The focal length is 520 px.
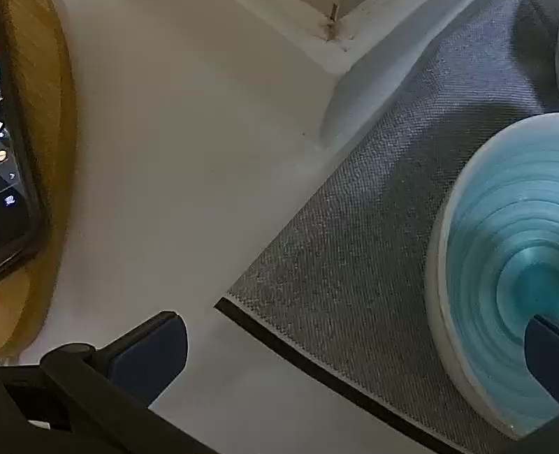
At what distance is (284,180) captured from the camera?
20.8cm

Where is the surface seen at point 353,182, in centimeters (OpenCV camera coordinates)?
(2.9, -1.7, 20.4)

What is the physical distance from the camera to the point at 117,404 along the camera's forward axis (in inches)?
3.17

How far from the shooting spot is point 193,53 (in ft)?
0.73

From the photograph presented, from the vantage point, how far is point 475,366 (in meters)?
0.18

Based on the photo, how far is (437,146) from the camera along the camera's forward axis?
211mm

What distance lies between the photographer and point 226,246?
19.9 cm

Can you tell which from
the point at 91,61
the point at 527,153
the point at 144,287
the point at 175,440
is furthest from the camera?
the point at 91,61

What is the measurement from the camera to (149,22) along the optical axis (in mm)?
229

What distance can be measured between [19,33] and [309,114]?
5.47 inches

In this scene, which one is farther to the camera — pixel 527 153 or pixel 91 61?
pixel 91 61

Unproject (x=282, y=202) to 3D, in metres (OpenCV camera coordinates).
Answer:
(0.001, -0.010, 0.205)

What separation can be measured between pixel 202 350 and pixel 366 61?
0.393 feet

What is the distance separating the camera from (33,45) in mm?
205

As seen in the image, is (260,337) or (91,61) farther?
(91,61)

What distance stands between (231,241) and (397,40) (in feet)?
0.33

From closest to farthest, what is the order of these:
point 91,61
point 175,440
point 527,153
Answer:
point 175,440
point 527,153
point 91,61

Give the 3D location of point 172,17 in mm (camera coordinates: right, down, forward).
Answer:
(-50, -92, 218)

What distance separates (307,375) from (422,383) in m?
0.04

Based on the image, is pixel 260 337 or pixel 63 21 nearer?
pixel 260 337

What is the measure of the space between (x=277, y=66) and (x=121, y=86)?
76 mm

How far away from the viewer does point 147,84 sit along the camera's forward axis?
0.721 ft

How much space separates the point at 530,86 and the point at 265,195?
0.448 ft
